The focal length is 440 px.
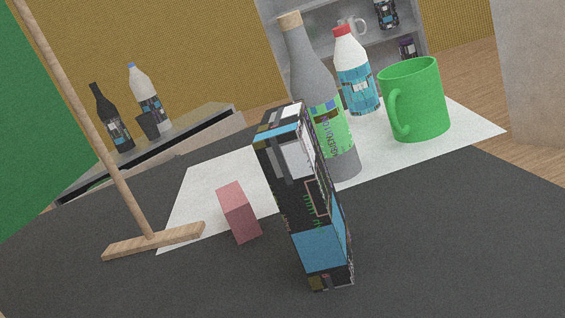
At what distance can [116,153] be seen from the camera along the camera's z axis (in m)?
1.851

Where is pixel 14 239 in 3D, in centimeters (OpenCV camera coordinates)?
(-53.7, 16.1, 88.1)

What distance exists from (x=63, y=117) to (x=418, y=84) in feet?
1.476

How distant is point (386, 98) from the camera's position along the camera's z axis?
2.078 feet

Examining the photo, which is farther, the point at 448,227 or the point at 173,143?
the point at 173,143

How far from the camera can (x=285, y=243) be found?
518mm

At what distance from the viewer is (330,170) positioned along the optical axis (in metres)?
0.601

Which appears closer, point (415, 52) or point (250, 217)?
point (250, 217)

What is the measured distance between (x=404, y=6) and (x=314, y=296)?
1.596 m

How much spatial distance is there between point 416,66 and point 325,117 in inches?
7.59

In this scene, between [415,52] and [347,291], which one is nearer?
[347,291]

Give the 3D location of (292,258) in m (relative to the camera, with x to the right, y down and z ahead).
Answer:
(0.011, 0.110, 0.486)

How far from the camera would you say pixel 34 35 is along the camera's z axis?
51.8cm

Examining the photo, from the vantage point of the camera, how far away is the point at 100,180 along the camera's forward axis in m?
1.812

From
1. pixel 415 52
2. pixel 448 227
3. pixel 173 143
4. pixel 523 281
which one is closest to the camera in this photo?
pixel 523 281

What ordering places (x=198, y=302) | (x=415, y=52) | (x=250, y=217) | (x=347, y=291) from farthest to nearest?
(x=415, y=52) > (x=250, y=217) > (x=198, y=302) > (x=347, y=291)

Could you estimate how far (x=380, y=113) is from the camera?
30.52 inches

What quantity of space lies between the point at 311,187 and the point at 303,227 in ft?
0.136

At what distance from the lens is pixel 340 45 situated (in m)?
0.733

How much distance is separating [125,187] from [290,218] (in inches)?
11.99

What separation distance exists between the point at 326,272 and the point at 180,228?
0.288 m

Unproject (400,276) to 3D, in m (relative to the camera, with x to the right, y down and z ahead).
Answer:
(0.108, 0.107, 0.402)

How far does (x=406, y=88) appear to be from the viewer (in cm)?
60.1
